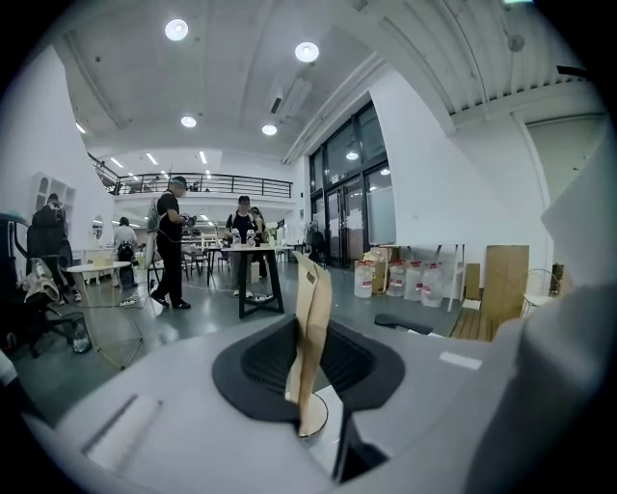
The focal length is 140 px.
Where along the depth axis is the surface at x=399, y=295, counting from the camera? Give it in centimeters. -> About 185.0 centimeters.
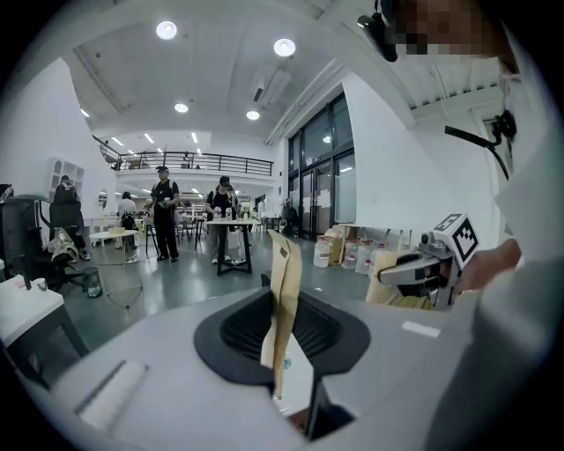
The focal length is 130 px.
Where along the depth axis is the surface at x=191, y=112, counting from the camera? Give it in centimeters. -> About 411.6 centimeters.
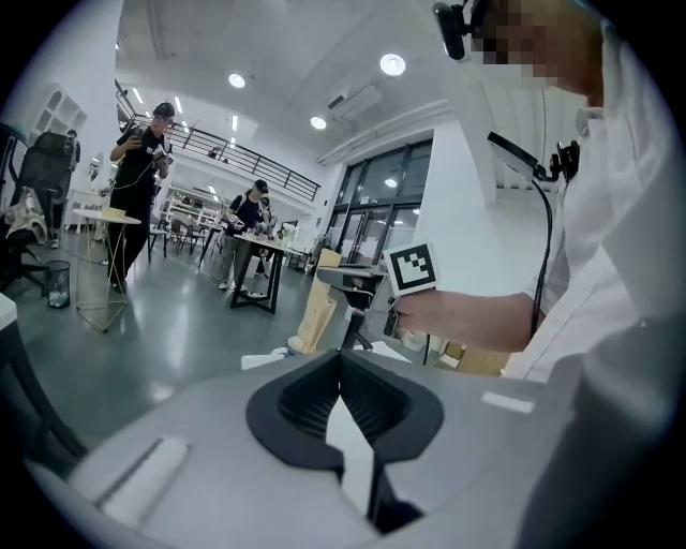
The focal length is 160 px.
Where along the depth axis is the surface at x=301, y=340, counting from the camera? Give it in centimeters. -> About 37.1 centimeters.
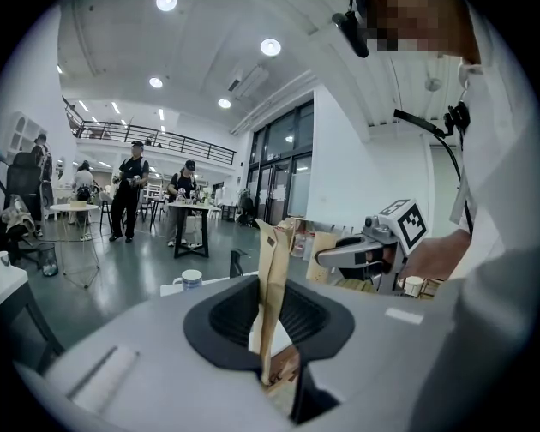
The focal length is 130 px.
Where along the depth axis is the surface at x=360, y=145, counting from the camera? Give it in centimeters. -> About 208.2 centimeters.
